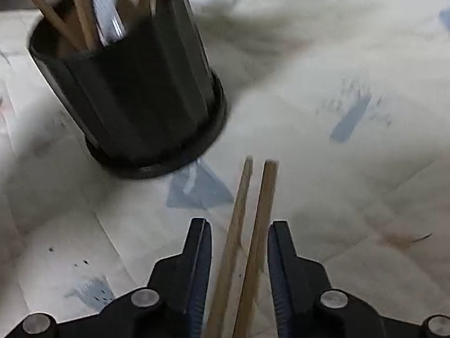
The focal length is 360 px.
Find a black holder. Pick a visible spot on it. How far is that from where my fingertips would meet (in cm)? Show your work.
Where the fingertips would meet: pixel (239, 232), depth ≈ 12.9 cm
Black holder: pixel (145, 98), depth ≈ 19.8 cm
Forward = object depth − fingertip depth = 19.8 − 12.9 = 6.9 cm
Right of the fingertips ≈ -5.3 cm
Down from the fingertips ≈ -5.6 cm
Distance = √(forward² + right² + down²) = √(6.9² + (-5.3)² + (-5.6)²) = 10.3 cm
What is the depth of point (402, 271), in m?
0.17
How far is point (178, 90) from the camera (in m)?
0.21
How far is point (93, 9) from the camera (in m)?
0.15
